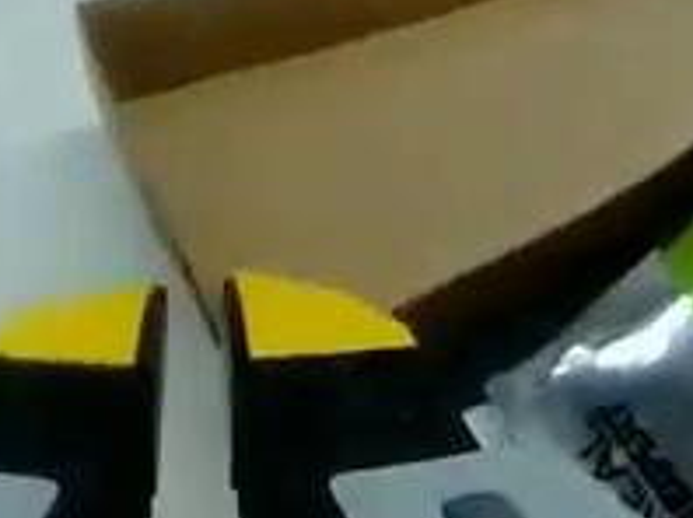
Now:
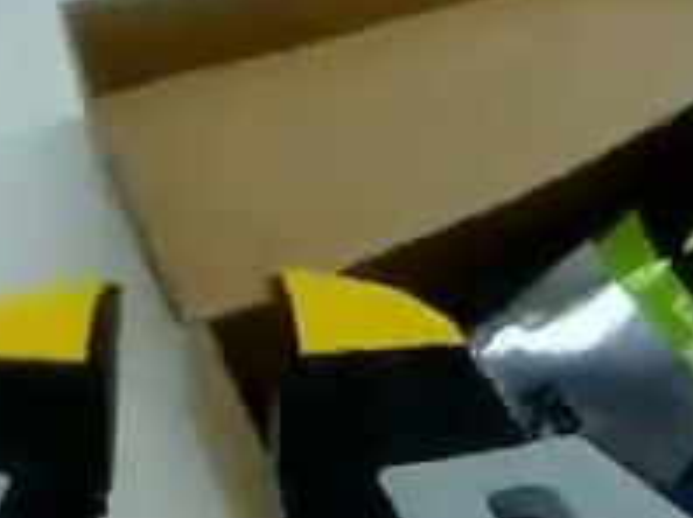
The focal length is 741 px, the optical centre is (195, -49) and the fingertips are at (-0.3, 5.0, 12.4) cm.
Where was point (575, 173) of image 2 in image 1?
[650, 178]
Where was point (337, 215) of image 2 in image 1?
[389, 226]
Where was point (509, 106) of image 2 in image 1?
[564, 107]
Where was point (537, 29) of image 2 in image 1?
[581, 22]
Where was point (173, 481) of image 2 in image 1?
[209, 486]
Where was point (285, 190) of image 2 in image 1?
[331, 197]
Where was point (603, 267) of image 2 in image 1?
[670, 277]
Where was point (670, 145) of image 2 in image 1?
out of view
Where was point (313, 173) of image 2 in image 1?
[363, 183]
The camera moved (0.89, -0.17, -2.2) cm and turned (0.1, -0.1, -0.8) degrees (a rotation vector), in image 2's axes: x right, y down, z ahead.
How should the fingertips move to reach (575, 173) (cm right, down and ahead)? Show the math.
In image 1: (650, 178)
Lens distortion: too large to triangulate
Estimated depth ≈ 16.9 cm
Right of the camera ≈ 9.9 cm
Down from the camera ≈ 5.8 cm
Offset = (right, down, depth) − fingertips = (9.9, 5.8, 16.9) − (-0.3, 5.0, 12.4) = (10.2, 0.8, 4.5) cm
Is that point where the fingertips would close? no
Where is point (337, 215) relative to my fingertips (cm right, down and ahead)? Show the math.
In image 1: (389, 226)
Lens distortion: too large to triangulate
Estimated depth ≈ 17.4 cm
Right of the camera ≈ 3.5 cm
Down from the camera ≈ 6.6 cm
Offset = (right, down, depth) − fingertips = (3.5, 6.6, 17.4) − (-0.3, 5.0, 12.4) = (3.8, 1.6, 5.0) cm
Is that point where the fingertips would close? no
